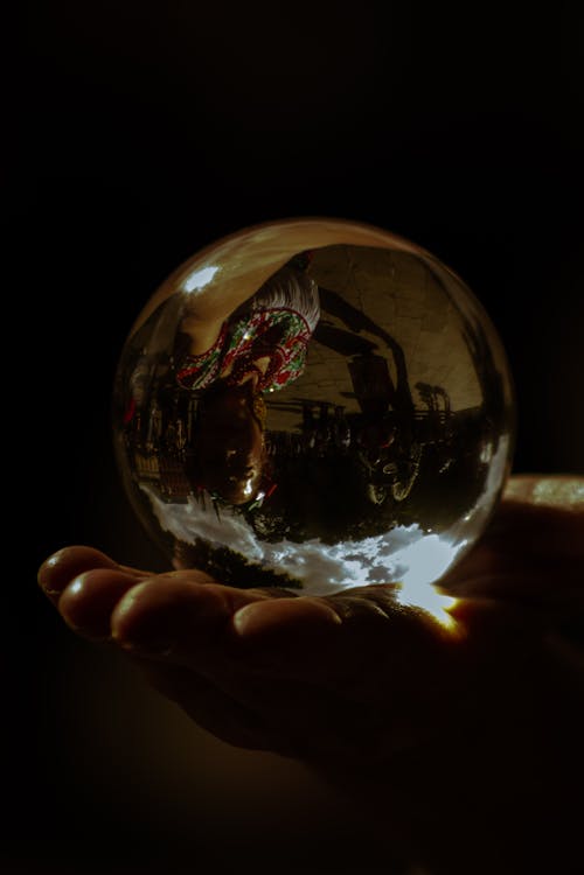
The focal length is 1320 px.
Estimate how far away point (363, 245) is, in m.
0.276
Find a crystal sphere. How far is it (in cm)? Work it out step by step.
Position in the image: (313, 411)
Edge pixels: (117, 393), (513, 428)
Span in pixels = √((513 - 117)² + (428 - 393)²) = 398 px
Physical span ≈ 8.0 cm
Depth = focal length · physical span / span in pixels = 1320 · 8.0 / 398 = 26.5 cm
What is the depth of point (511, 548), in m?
0.348
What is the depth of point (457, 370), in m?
0.271
